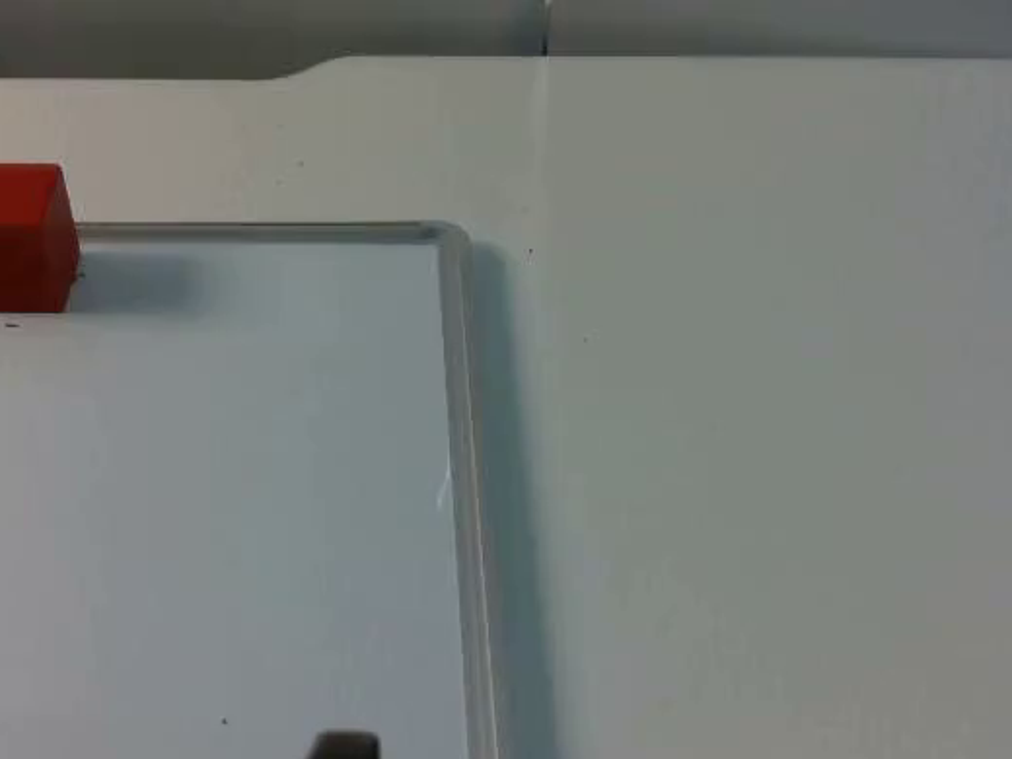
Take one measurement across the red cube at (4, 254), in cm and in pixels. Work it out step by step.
Real size ≈ 6.6 cm
Edge pixels: (4, 164), (4, 312)
Apparent size = 312 - 164 = 148 px
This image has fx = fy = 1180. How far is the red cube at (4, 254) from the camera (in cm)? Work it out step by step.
Distance = focal length · real size / apparent size = 1180 · 6.6 / 148 = 52.6 cm
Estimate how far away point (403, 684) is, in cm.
43.4
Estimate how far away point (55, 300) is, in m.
0.56
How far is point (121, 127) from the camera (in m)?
0.68
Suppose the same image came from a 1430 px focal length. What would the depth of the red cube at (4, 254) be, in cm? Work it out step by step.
Distance = focal length · real size / apparent size = 1430 · 6.6 / 148 = 63.8 cm
